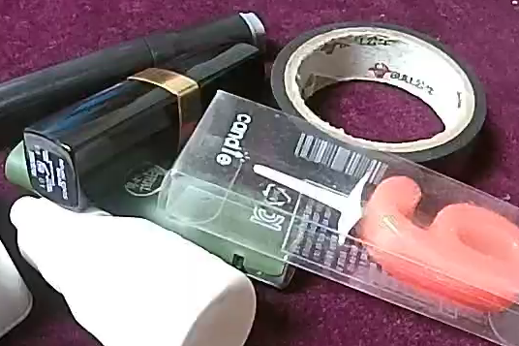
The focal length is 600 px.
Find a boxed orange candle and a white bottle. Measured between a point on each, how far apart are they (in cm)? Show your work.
Boxed orange candle: pixel (383, 226), depth ≈ 12.2 cm
White bottle: pixel (151, 294), depth ≈ 10.9 cm
Gap in the image plane ≈ 4.9 cm
Depth gap = 12.2 - 10.9 = 1.3 cm
Distance = √(gap in the image plane² + depth gap²) = √(4.9² + 1.3²) = 5.1 cm
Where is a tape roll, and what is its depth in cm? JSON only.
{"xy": [379, 90], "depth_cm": 17.3}
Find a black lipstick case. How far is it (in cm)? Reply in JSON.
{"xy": [132, 124], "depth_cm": 13.2}
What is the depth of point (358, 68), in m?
0.172
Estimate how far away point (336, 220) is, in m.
0.124
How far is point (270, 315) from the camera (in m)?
0.132
